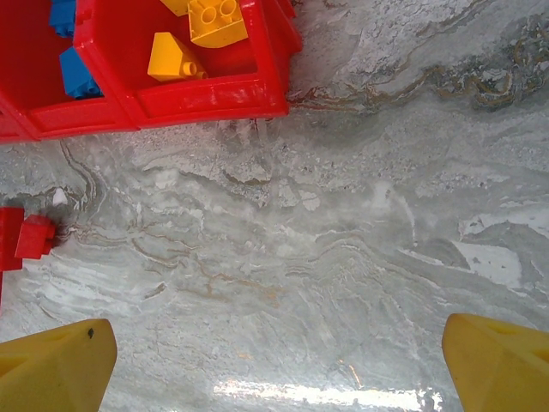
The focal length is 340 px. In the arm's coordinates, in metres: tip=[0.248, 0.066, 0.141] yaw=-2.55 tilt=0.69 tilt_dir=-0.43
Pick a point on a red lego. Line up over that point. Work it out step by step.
Red lego: pixel (37, 233)
Spot straight below the gripper: (360, 286)
Gap right in the image ≈ -0.281 m
Gap up in the image ≈ 0.043 m
Image right, in the arm's axes = (cos(yaw), sin(yaw)) = (cos(-2.55), sin(-2.55)) = (-0.830, -0.558)
Image up, in the arm's axes = (-sin(yaw), cos(yaw)) = (0.558, -0.830)
Move = gap right · image right + gap up · image up = -0.281 · (-0.830, -0.558) + 0.043 · (0.558, -0.830) = (0.257, 0.121) m
Target = tip + move = (0.248, 0.066) + (0.257, 0.121) = (0.505, 0.187) m
Length of the move = √(0.257² + 0.121²) = 0.284 m
Lined up already (within 0.02 m)? 0.284 ≥ 0.02, so no
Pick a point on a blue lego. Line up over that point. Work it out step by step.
Blue lego: pixel (81, 86)
Spot straight below the gripper: (360, 286)
Gap right in the image ≈ -0.211 m
Gap up in the image ≈ 0.162 m
Image right, in the arm's axes = (cos(yaw), sin(yaw)) = (cos(-2.55), sin(-2.55)) = (-0.830, -0.558)
Image up, in the arm's axes = (-sin(yaw), cos(yaw)) = (0.558, -0.830)
Move = gap right · image right + gap up · image up = -0.211 · (-0.830, -0.558) + 0.162 · (0.558, -0.830) = (0.266, -0.017) m
Target = tip + move = (0.248, 0.066) + (0.266, -0.017) = (0.514, 0.049) m
Length of the move = √(0.266² + (-0.017)²) = 0.267 m
Lined up already (within 0.02 m)? 0.267 ≥ 0.02, so no
